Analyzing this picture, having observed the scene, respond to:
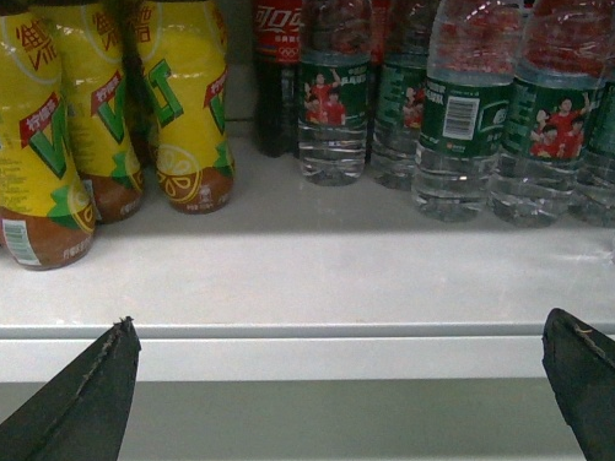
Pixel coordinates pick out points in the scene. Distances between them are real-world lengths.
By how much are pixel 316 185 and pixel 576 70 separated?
9.18 inches

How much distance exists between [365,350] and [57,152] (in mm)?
239

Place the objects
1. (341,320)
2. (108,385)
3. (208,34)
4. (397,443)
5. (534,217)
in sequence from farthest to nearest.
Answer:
(397,443), (534,217), (208,34), (341,320), (108,385)

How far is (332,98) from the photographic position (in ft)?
1.41

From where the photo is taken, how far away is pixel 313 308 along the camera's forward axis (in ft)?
1.06

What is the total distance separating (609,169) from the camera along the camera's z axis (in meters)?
0.39

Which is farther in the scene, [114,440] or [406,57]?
[406,57]

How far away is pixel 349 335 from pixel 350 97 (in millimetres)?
218

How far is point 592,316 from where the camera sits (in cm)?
32.3

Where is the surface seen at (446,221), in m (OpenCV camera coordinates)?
(0.117, -0.008, 0.422)

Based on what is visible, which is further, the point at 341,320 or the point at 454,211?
the point at 454,211

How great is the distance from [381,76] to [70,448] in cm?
42.0

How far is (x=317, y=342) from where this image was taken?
1.004 feet

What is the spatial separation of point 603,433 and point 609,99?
36.2 cm

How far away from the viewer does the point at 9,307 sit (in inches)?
12.42

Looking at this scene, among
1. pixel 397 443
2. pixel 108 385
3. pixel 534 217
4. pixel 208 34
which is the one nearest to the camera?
pixel 108 385

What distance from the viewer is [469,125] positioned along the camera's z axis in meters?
0.37

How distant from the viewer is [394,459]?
1.645 feet

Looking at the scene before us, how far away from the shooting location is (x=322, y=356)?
1.014ft

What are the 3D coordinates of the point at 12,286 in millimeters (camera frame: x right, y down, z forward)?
(-205, 39, 334)

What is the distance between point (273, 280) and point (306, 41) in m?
0.21

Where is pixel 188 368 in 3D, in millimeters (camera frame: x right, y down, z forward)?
(-75, 87, 306)

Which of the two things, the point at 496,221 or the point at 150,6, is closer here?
the point at 150,6
